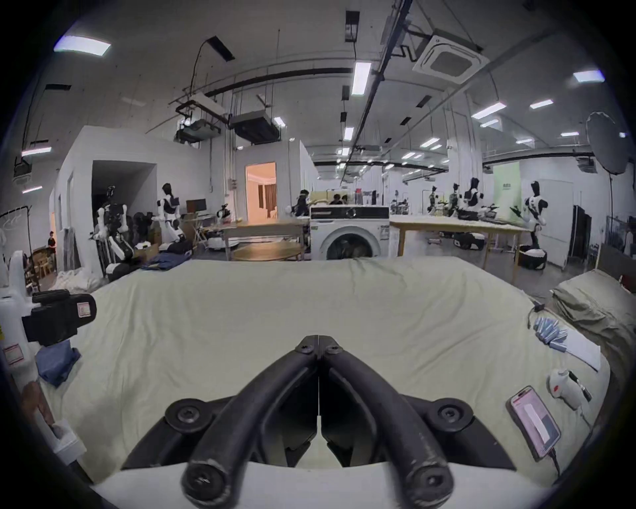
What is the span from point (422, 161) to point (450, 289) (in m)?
8.618

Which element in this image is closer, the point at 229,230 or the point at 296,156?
the point at 229,230

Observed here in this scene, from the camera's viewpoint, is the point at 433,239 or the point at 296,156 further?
the point at 296,156

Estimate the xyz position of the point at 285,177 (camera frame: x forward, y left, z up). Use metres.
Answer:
(5.979, 1.111, 2.615)

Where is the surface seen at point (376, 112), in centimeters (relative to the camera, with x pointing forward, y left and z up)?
(650.4, -258.2, 628.2)

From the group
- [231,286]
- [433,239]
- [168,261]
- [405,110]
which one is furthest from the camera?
[405,110]

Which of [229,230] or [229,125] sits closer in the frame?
[229,230]

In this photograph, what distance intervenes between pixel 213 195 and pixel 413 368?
6650 mm

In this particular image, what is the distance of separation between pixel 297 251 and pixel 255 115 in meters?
4.645

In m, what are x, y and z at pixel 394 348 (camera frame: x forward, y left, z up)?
(0.346, -0.162, -0.199)

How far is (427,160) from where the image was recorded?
22.087 feet

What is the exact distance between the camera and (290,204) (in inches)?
243.75

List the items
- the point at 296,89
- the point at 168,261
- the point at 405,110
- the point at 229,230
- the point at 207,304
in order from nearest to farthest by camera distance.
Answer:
the point at 207,304 < the point at 168,261 < the point at 229,230 < the point at 296,89 < the point at 405,110

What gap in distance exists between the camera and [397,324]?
16.61 inches

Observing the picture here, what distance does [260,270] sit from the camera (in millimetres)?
863

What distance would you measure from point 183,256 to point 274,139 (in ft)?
19.825

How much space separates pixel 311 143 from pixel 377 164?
3.094 metres

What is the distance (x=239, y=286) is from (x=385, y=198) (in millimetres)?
7492

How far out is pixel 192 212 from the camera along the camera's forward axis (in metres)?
4.455

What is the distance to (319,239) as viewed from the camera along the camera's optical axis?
1.377m

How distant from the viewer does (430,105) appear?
5.101 meters

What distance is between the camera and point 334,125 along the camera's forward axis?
7231 mm

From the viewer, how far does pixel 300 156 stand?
581.9 cm
